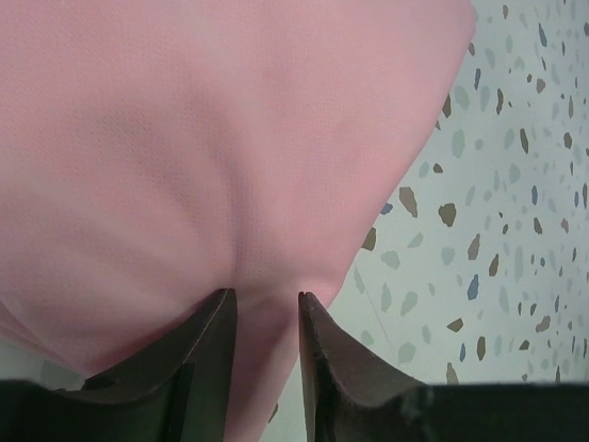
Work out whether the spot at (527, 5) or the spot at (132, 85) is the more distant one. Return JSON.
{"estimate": "spot at (527, 5)"}

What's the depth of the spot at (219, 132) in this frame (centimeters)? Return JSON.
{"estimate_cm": 13.4}

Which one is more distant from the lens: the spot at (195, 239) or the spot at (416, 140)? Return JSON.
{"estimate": "spot at (416, 140)"}

